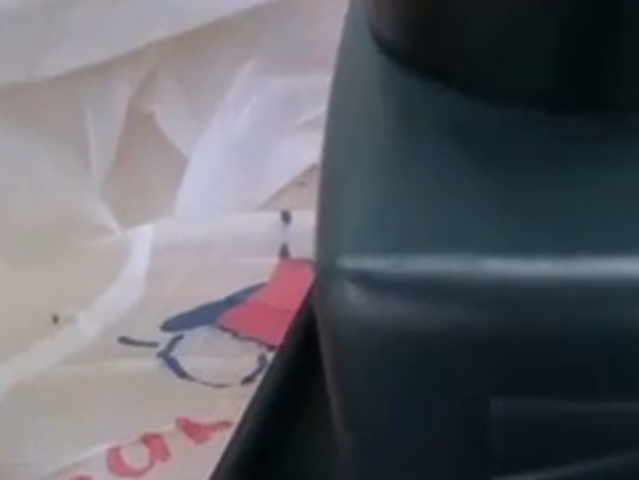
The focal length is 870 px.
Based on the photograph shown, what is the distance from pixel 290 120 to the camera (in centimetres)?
22.0

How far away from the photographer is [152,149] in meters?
0.22

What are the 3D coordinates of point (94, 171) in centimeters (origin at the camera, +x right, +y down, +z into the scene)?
(-5.2, -1.6, 21.7)

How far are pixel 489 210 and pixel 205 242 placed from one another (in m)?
0.15

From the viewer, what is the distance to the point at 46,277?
194 millimetres

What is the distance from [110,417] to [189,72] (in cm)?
9.7

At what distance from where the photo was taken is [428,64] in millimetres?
61

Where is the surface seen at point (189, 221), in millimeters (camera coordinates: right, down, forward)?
(-29, -4, 205)

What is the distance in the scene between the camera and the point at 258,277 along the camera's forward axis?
18.9 centimetres

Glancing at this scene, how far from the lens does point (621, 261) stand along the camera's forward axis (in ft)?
0.15

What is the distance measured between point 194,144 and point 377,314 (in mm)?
175

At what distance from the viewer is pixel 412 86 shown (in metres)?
0.06

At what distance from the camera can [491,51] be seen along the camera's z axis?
0.186ft

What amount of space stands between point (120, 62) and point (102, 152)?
2.2 centimetres

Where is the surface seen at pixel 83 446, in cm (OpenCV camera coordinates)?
(-3.9, 3.5, 15.3)

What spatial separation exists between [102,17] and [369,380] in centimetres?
17.6

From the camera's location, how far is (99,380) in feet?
0.55
